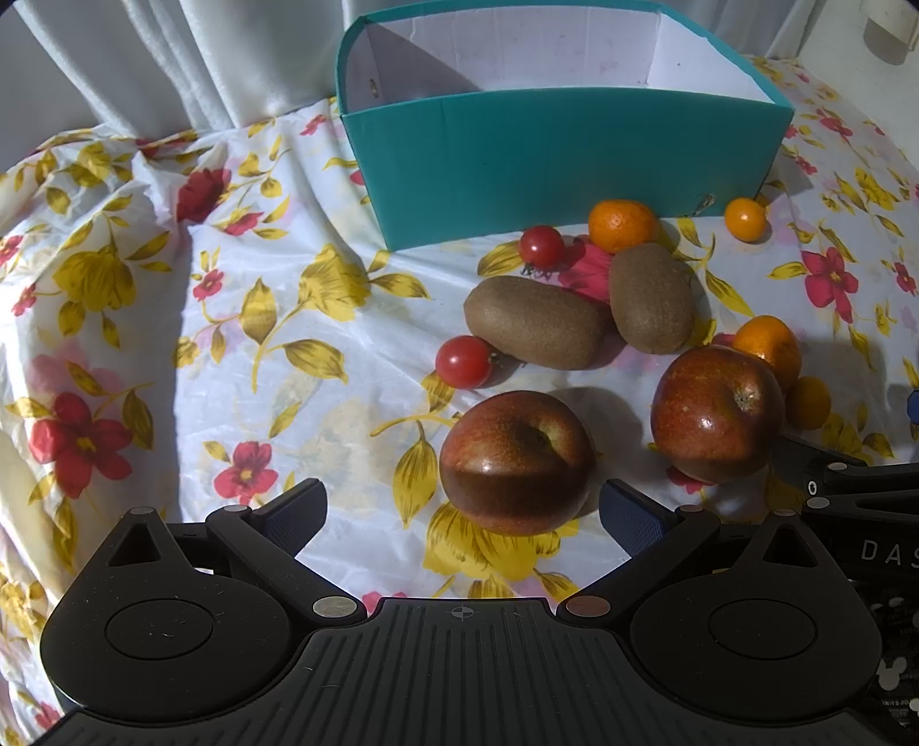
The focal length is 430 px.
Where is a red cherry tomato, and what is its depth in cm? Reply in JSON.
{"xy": [464, 358], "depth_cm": 21.3}
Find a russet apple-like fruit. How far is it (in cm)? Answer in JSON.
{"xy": [518, 459], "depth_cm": 16.0}
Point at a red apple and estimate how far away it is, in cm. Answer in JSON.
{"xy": [719, 402], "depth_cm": 16.0}
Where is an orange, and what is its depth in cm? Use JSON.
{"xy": [617, 224], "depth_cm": 22.9}
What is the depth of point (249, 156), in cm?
35.4
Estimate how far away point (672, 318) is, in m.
0.199
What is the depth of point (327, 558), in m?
0.199
